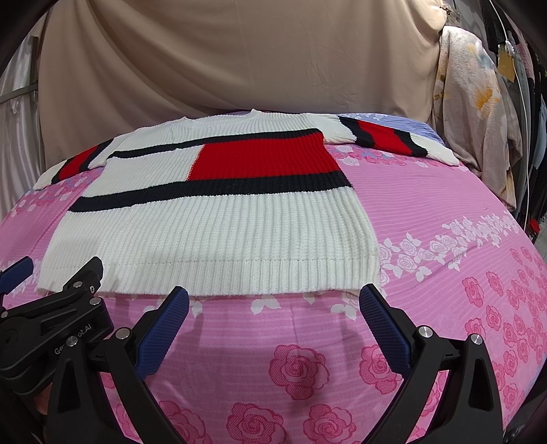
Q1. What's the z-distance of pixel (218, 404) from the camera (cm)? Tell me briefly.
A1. From where the picture was taken, pixel (218, 404) is about 10.9 centimetres away.

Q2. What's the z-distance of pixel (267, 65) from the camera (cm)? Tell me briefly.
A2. From where the picture was taken, pixel (267, 65) is about 45.2 centimetres away.

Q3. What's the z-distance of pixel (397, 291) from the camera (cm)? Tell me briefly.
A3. From where the picture was taken, pixel (397, 291) is about 17.8 centimetres away.

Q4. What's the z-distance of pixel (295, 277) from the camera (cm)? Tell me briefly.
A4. From where the picture was taken, pixel (295, 277) is about 18.3 centimetres away.

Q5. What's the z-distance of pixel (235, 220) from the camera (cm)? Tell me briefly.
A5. From where the picture was taken, pixel (235, 220) is about 22.0 centimetres away.

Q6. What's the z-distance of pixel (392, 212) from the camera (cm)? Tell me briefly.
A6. From where the picture was taken, pixel (392, 212) is about 25.7 centimetres away.

